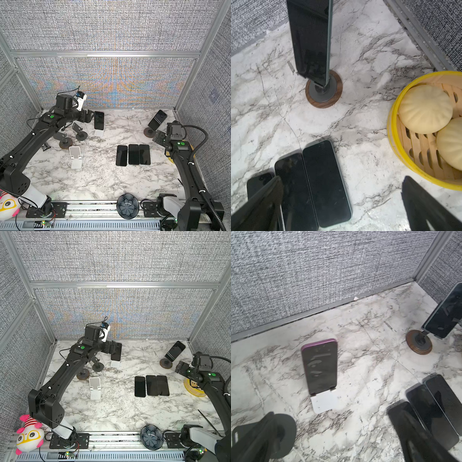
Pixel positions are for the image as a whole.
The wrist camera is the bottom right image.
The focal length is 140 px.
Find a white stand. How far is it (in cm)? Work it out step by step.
Position in the image: (324, 403)
Endpoints: (312, 405), (337, 397)
Span in the image = sqrt((337 - 312)**2 + (405 - 397)**2) = 26 px
Physical span ~ 6.7 cm
Depth = focal length * physical span / span in the image = 140 * 6.7 / 26 = 36.1 cm
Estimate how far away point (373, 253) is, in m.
0.50
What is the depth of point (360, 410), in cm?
37.4
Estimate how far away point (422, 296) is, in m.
0.63
